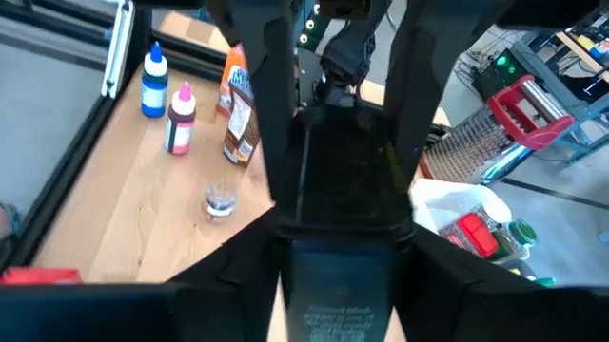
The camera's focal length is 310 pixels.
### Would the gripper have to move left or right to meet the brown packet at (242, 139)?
left

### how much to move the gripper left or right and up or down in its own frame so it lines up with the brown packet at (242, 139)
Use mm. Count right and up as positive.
[-99, -61]

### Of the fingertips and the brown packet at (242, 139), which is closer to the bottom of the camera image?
the fingertips

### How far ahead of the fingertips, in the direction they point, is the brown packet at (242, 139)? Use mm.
340

